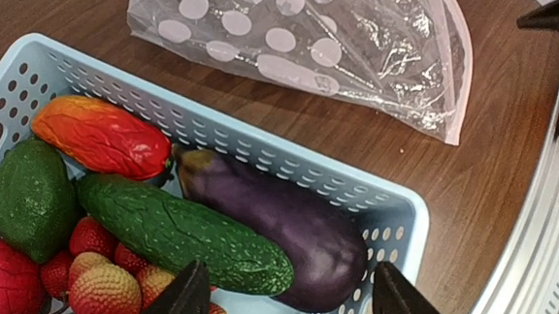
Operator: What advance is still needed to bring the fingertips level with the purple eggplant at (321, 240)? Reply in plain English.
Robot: Still 2.6 in.
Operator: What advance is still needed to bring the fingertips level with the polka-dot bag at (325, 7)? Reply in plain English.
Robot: Still 9.8 in.
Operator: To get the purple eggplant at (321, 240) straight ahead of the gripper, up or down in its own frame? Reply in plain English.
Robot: Move down.
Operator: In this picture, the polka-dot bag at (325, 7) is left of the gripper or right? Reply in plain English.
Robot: The polka-dot bag at (325, 7)? right.
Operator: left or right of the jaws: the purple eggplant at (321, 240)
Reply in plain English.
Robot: For the purple eggplant at (321, 240), it's right.
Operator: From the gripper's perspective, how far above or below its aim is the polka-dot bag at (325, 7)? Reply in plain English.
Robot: Go 2.1 in up.
